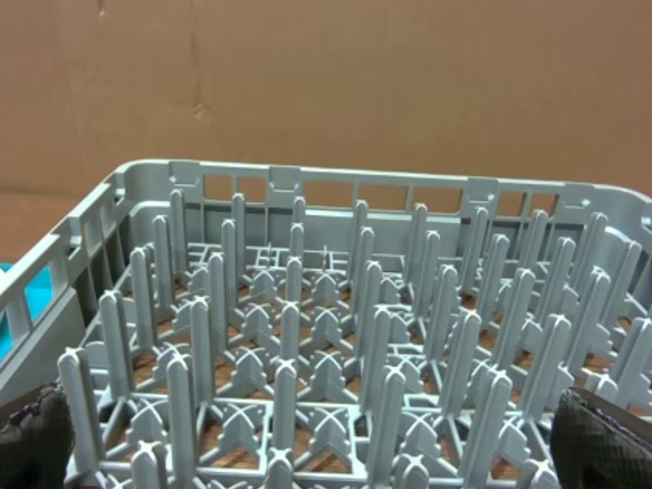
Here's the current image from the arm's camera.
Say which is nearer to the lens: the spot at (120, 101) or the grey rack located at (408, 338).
the grey rack located at (408, 338)
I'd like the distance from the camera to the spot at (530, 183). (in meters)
about 0.468 m
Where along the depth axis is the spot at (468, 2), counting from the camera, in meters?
about 0.510 m
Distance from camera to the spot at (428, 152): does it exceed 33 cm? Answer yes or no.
yes
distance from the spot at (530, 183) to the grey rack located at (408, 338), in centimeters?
about 19.2 cm
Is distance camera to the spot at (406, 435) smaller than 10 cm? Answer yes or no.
no
